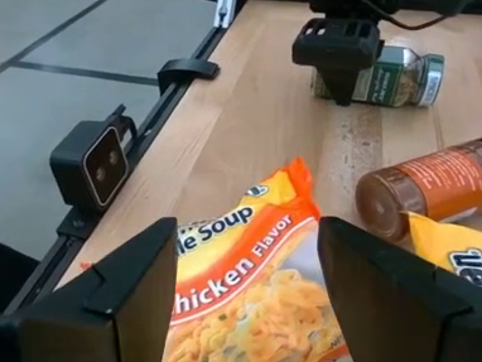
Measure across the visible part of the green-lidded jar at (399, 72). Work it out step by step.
Physical size ≈ 5.1 cm
Endpoints: (394, 106), (404, 47)
Size in pixels = √((404 − 394)² + (106 − 47)²) = 60 px
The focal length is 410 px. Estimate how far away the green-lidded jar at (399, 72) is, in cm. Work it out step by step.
Distance = focal length × physical size / size in pixels = 410 × 5.1 / 60 = 34.9 cm
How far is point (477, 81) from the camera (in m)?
0.397
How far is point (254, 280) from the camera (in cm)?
17.1
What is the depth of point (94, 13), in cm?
268.4
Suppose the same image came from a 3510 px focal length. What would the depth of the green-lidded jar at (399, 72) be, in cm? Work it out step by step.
Distance = focal length × physical size / size in pixels = 3510 × 5.1 / 60 = 298.4 cm
